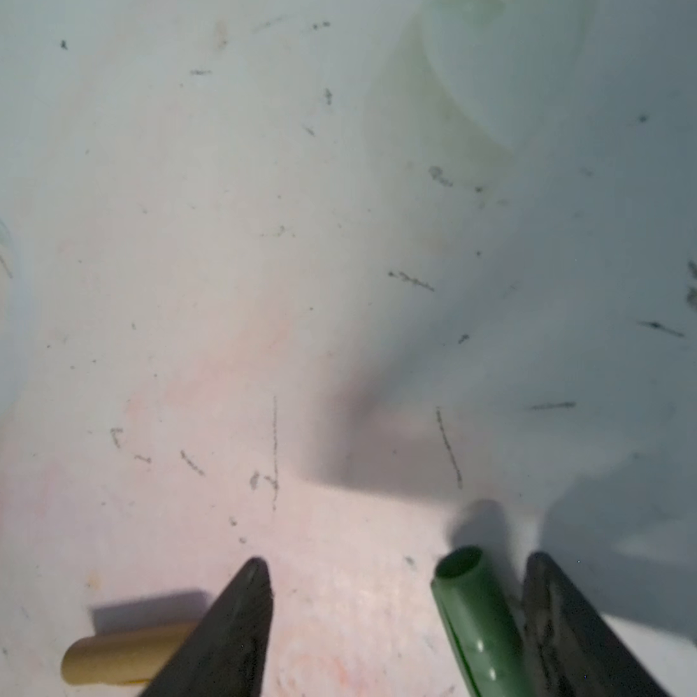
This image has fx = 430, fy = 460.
Where should a robot be, left or right of the green cap at pixel [474, 620], to pull it away from the side edge of the picture it's nearest? Return JSON. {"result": "left"}
Suppose each object is pasted where the other one was. Is the green cap at pixel [474, 620] now to the left or right of the brown cap at pixel [126, 661]? Return JSON. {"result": "left"}
